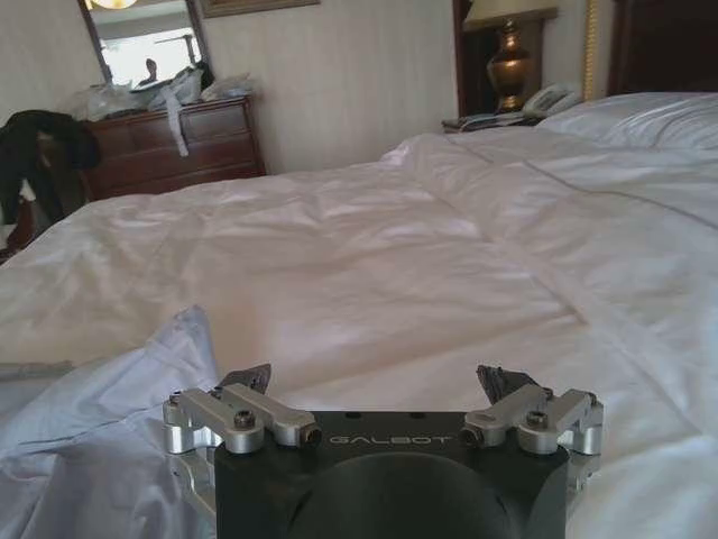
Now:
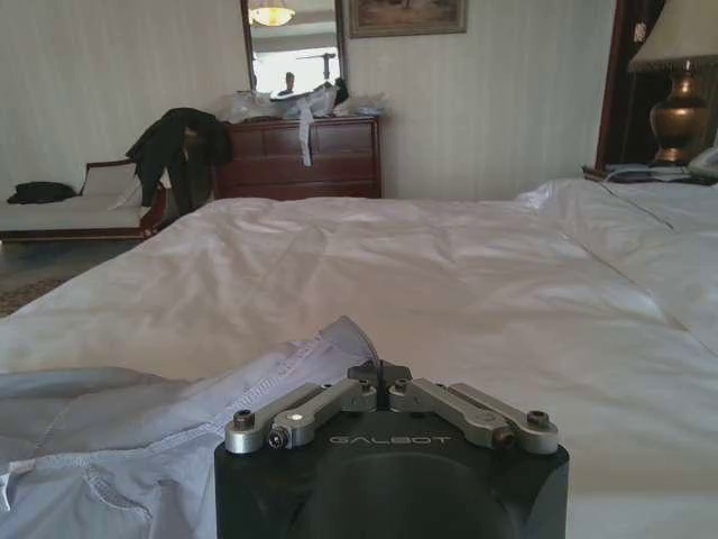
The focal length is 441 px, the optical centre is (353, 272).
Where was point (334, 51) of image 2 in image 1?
[191, 32]
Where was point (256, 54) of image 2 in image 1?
[104, 42]
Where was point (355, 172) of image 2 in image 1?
[235, 155]
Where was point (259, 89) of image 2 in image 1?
[116, 81]
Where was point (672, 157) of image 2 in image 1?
[511, 104]
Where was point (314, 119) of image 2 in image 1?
[182, 107]
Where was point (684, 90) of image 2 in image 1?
[511, 44]
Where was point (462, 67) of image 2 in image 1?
[323, 39]
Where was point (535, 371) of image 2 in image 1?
[376, 293]
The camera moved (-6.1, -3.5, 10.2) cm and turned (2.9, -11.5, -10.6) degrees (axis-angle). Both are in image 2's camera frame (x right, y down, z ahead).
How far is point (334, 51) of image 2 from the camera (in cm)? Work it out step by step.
In image 1: (191, 32)
Lens distortion: small
Without the rotation = (191, 32) rotated by (-2.9, 11.5, 10.6) degrees = (329, 53)
Shift in x = 329 - 334 = -5 px, too small to triangulate
Depth: about 310.9 cm
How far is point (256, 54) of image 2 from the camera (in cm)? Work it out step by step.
In image 1: (104, 42)
Lens distortion: small
Without the rotation = (104, 42) rotated by (-2.9, 11.5, 10.6) degrees = (253, 56)
Shift in x = 253 - 256 = -3 px, too small to triangulate
Depth: about 314.8 cm
